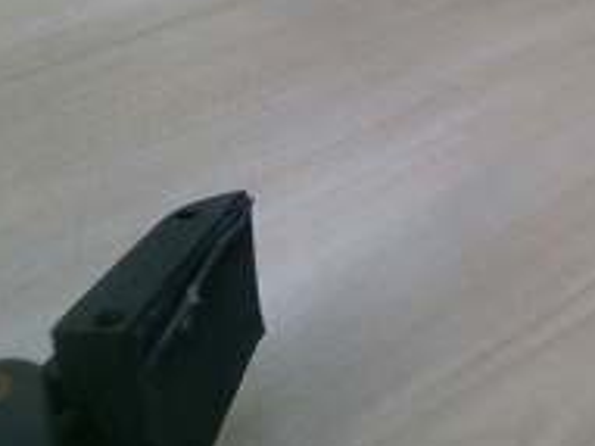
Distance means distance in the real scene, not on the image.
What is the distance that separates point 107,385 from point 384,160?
98 millimetres

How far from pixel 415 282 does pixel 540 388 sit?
0.112 ft

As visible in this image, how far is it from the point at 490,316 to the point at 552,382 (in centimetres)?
1.9

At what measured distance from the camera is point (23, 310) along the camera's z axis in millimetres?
134

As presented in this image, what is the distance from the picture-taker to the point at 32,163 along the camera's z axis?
147 mm

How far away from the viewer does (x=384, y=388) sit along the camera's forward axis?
0.133 metres

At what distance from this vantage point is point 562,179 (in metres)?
0.158

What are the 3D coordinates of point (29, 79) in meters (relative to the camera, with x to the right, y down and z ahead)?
(-0.056, -0.031, 0.155)

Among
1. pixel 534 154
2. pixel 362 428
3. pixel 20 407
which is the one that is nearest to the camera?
pixel 20 407

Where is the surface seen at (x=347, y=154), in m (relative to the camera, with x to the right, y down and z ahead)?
(0.012, -0.016, 0.155)

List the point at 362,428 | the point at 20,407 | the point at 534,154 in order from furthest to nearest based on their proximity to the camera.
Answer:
the point at 534,154 → the point at 362,428 → the point at 20,407

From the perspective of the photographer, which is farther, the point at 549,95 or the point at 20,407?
the point at 549,95

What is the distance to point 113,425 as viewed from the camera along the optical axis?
7.1 centimetres

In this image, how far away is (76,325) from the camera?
0.070m

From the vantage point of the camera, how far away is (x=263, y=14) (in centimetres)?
16.9

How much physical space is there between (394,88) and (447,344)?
0.064 meters

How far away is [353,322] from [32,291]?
0.197 ft

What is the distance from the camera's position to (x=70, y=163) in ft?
0.484

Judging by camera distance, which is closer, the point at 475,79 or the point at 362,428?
the point at 362,428

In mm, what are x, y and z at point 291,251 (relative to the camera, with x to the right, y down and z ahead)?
(-1, 6, 144)

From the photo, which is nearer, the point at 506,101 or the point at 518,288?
the point at 518,288

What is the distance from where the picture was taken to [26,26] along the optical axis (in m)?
0.160
